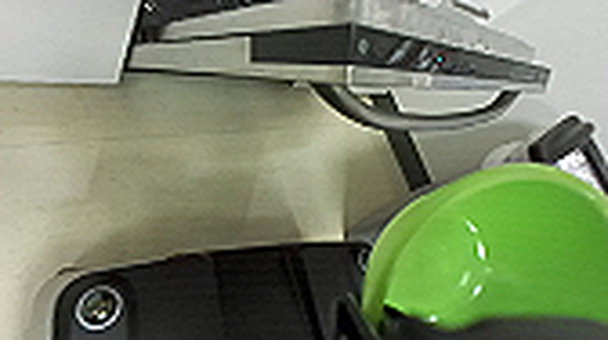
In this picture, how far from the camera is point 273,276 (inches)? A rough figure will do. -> 27
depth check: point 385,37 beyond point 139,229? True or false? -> false
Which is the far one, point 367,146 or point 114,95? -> point 367,146
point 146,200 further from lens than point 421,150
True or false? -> false
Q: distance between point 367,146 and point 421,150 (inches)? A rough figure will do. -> 9
